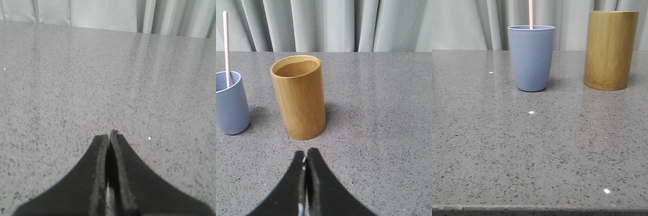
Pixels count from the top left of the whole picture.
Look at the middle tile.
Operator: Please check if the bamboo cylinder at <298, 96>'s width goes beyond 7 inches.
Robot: No.
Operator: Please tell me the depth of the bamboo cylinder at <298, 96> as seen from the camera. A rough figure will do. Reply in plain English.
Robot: That's 14 inches.
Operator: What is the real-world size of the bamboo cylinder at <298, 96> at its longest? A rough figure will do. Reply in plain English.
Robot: It's 6 inches long.
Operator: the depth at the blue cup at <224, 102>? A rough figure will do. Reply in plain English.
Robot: 15 inches, roughly.
